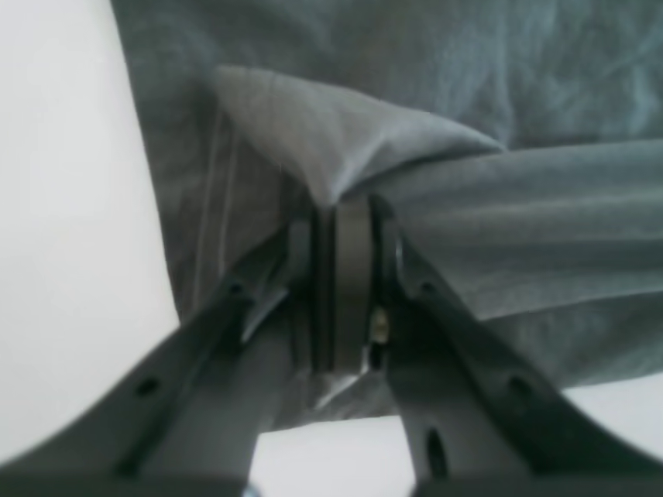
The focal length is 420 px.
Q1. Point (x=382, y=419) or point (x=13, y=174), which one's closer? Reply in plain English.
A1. Point (x=13, y=174) is nearer the lens.

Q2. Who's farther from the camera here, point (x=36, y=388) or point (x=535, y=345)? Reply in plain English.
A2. Point (x=535, y=345) is the more distant one.

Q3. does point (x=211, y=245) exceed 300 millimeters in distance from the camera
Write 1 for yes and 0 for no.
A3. 0

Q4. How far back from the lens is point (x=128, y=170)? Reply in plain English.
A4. Point (x=128, y=170) sits about 123 millimeters away.

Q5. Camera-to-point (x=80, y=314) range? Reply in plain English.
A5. Roughly 127 millimeters.

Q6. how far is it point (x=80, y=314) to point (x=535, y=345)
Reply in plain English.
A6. Straight line: 156 millimeters.

